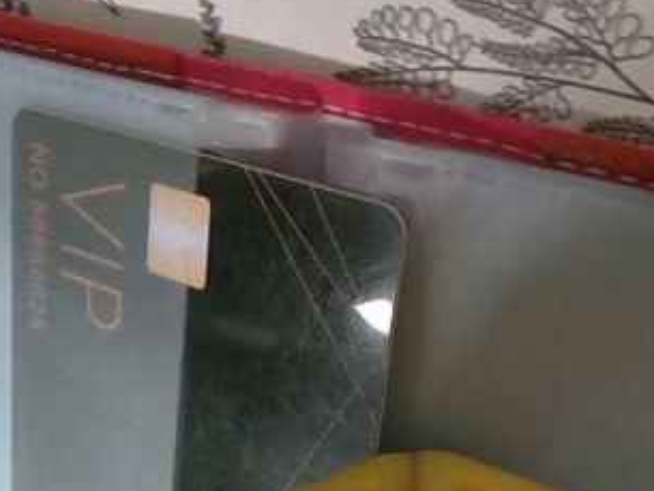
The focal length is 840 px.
What's the distance to the point at (365, 299) from the camera position?
(A) 9.5 cm (B) 4.5 cm
A
What's the distance to the point at (541, 344) from the camera position?
(A) 8.9 cm (B) 5.9 cm (C) 3.9 cm (D) 13.3 cm
A
What's the distance to the red card holder at (485, 127) from the camera position?
(A) 8.5 cm (B) 4.2 cm
A
What's the distance to the point at (26, 286) from the camera position?
(A) 35.7 cm (B) 20.9 cm (C) 61.2 cm (D) 12.2 cm
D
